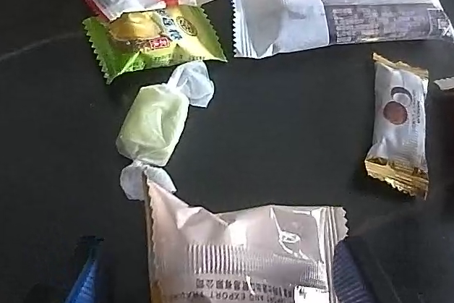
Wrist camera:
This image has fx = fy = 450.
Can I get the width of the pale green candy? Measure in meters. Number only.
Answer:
0.018
